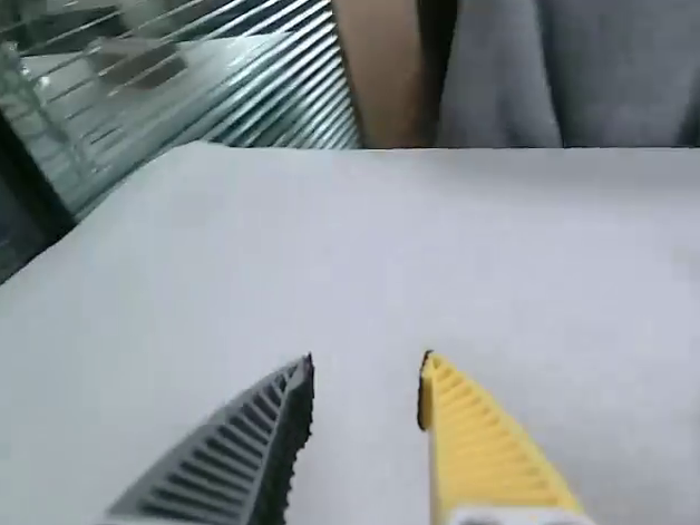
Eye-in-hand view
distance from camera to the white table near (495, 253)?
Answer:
35.9cm
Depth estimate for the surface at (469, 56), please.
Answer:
45.0cm
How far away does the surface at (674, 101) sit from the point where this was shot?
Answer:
39.9cm
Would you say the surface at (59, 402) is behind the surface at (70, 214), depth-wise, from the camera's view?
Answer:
Nope
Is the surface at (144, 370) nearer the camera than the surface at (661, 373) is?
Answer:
Nope
